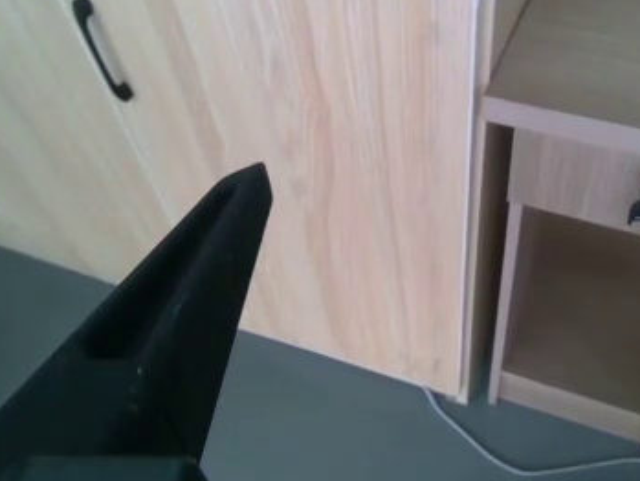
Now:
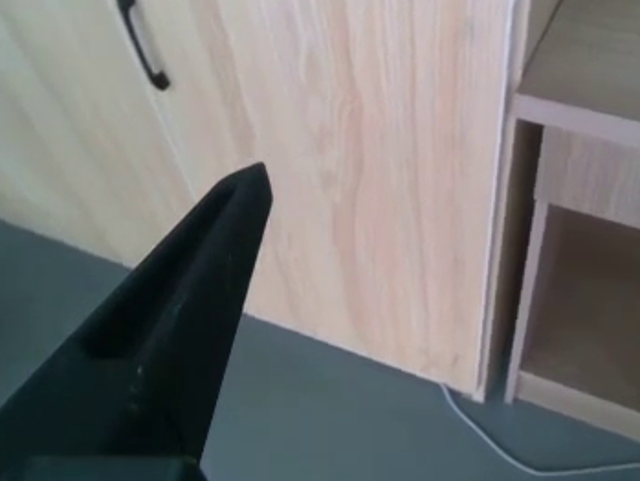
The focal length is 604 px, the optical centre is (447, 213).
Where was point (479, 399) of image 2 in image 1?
[462, 401]
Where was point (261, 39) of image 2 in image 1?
[224, 47]
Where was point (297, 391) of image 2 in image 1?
[279, 400]
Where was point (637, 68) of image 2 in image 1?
[605, 67]
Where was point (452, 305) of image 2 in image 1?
[430, 309]
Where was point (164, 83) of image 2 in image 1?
[127, 94]
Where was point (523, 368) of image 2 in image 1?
[505, 368]
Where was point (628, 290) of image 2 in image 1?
[608, 287]
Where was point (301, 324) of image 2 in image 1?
[280, 332]
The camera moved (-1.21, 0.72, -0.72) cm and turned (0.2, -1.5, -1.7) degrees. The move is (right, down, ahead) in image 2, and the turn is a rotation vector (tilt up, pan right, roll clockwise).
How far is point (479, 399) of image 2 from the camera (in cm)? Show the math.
In image 1: (462, 401)
Lens distortion: small
Without the rotation = (462, 401) rotated by (-0.2, 1.5, 1.7) degrees = (472, 404)
Parallax in x = 472 - 479 = -7 px, too small to triangulate
Depth: about 102.6 cm
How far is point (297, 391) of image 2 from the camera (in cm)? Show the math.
In image 1: (279, 400)
Lens distortion: small
Without the rotation = (279, 400) rotated by (-0.2, 1.5, 1.7) degrees = (290, 396)
Parallax in x = 290 - 297 = -7 px, too small to triangulate
Depth: about 106.1 cm
